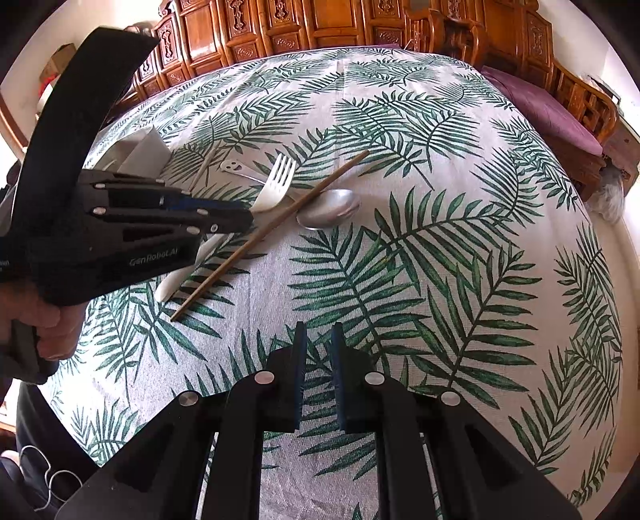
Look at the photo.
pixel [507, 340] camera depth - 11.6 cm
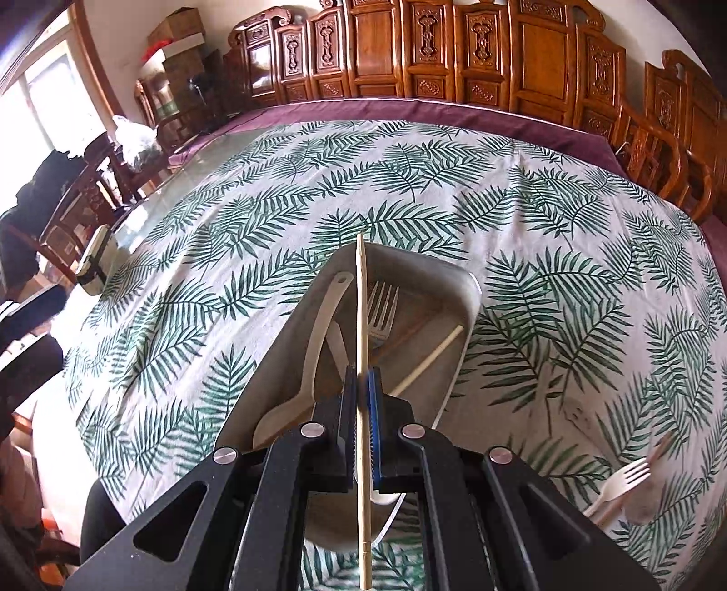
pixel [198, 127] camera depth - 118.4 cm
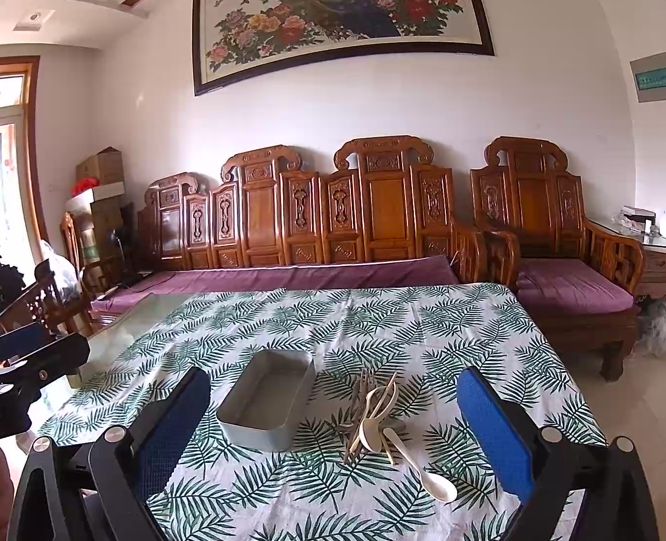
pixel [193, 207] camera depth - 179.3 cm
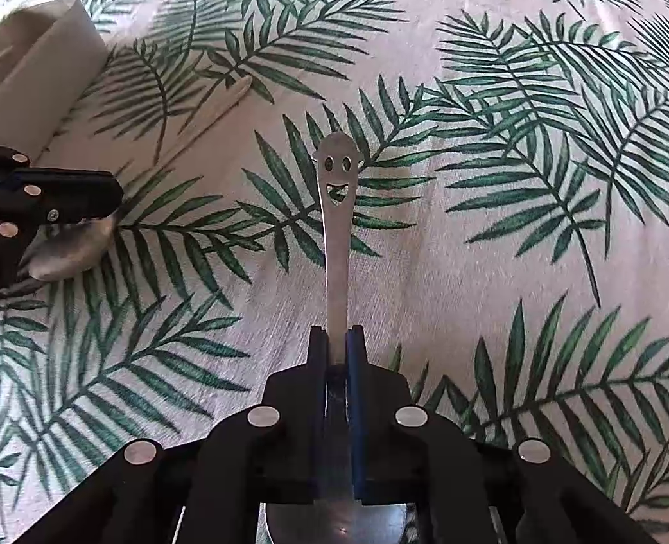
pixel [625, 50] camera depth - 18.3 cm
